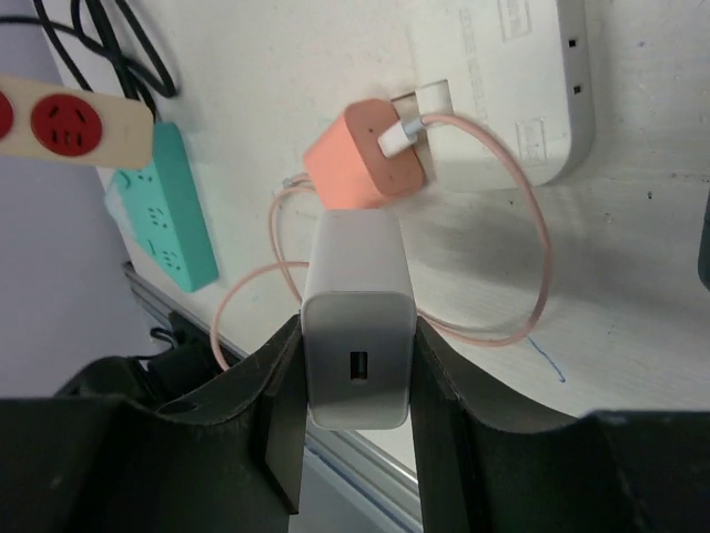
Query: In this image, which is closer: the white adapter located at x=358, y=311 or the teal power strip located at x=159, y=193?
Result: white adapter
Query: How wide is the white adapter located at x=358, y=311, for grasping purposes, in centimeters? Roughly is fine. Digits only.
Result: 3
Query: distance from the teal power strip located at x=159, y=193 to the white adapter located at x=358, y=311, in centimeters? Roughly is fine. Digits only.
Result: 31
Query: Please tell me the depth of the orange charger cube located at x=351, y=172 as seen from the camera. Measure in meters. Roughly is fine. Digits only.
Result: 0.18
